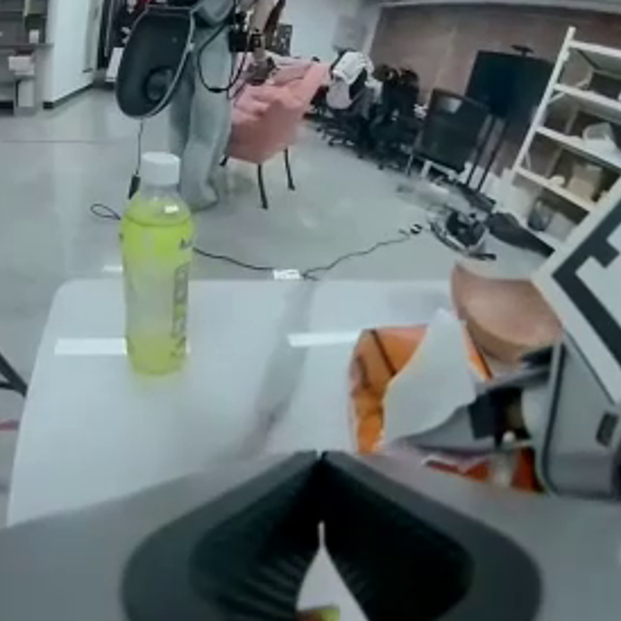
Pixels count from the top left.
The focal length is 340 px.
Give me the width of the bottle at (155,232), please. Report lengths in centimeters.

6 centimeters

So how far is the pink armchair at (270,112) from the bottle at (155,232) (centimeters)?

169 centimeters

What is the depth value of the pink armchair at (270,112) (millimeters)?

1688 millimeters

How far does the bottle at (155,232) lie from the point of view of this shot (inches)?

10 inches

